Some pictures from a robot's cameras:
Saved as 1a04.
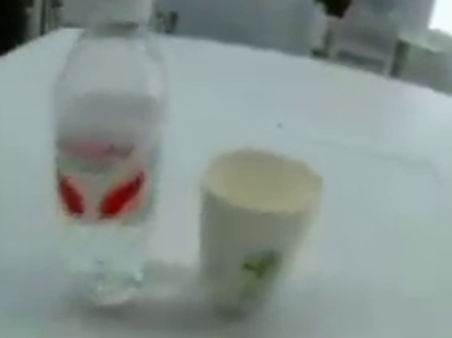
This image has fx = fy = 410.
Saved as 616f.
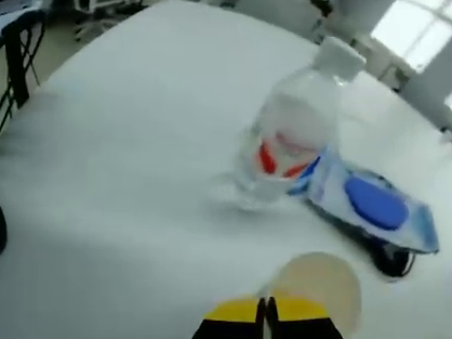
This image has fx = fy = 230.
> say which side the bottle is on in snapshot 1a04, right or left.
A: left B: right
A: left
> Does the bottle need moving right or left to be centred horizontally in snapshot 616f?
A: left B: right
A: left
